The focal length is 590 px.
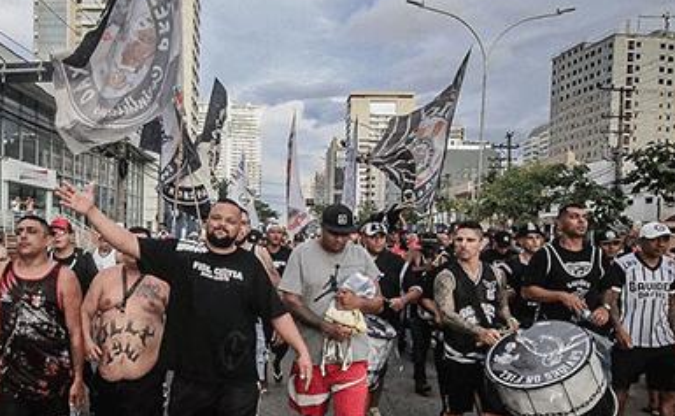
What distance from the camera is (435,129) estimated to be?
47.3 feet

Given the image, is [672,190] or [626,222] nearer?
[672,190]

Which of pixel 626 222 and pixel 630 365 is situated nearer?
pixel 630 365

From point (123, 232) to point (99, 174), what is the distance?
3390 cm

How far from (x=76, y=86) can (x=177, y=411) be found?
368 cm

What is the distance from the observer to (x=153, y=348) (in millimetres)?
3509

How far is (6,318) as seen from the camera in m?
3.06

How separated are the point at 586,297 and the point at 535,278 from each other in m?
0.43

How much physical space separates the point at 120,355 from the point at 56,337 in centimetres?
44

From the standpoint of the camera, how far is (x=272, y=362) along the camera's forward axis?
312 inches

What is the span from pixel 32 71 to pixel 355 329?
893 cm

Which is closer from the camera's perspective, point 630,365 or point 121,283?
point 121,283

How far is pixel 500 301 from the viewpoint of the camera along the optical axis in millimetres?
4283

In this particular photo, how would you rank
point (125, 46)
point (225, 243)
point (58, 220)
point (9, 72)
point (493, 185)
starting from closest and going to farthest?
point (225, 243) < point (58, 220) < point (125, 46) < point (9, 72) < point (493, 185)

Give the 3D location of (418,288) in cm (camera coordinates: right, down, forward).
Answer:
(63, 66, 488)

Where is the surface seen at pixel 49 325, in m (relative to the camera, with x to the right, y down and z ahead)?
(-1.63, 0.67, 3.10)

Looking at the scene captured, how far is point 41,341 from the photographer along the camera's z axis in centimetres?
305

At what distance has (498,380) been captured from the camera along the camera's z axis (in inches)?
143

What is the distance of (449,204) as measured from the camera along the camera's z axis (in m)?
53.9

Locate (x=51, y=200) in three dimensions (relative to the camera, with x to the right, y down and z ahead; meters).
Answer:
(-14.27, -0.38, 27.53)

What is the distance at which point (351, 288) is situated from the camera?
3607 mm

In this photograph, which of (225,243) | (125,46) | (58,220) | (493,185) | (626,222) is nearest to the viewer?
(225,243)

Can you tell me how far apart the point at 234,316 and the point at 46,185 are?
26027 mm
